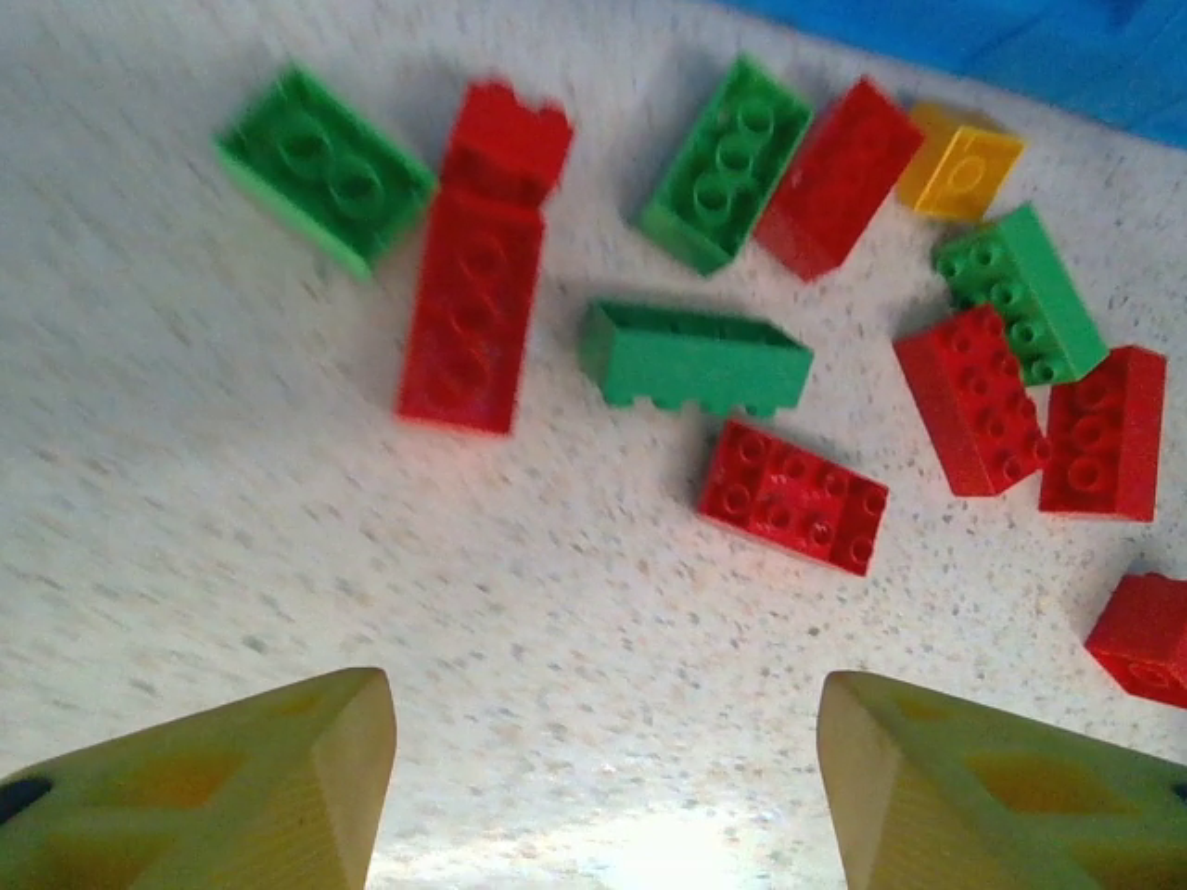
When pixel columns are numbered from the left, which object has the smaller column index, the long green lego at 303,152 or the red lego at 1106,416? The long green lego
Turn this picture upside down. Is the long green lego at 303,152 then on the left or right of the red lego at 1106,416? Right
